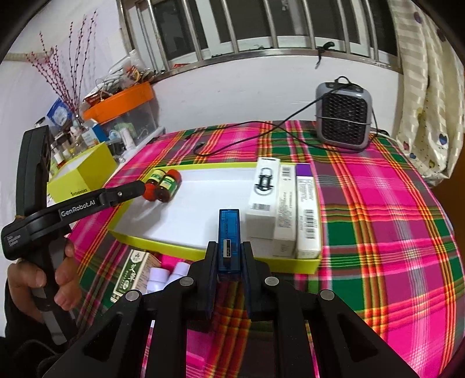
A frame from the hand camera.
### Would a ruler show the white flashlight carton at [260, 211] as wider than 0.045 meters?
nope

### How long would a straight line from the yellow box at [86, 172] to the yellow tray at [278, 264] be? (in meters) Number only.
0.480

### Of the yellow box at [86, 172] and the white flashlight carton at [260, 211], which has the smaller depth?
white flashlight carton

